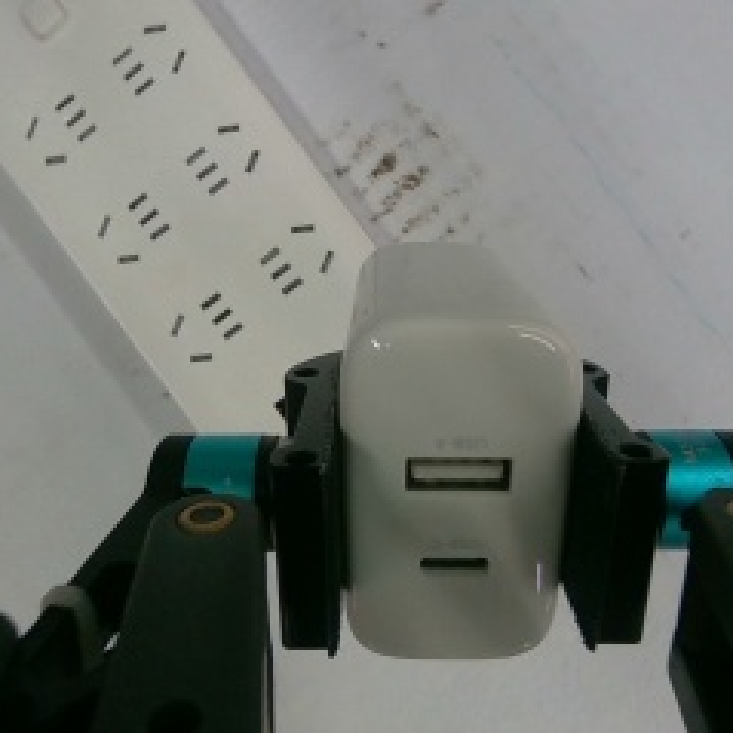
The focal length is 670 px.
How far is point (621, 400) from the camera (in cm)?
24.6
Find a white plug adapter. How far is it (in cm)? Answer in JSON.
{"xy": [458, 372], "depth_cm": 8.2}
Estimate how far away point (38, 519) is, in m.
0.261
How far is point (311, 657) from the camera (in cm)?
25.7
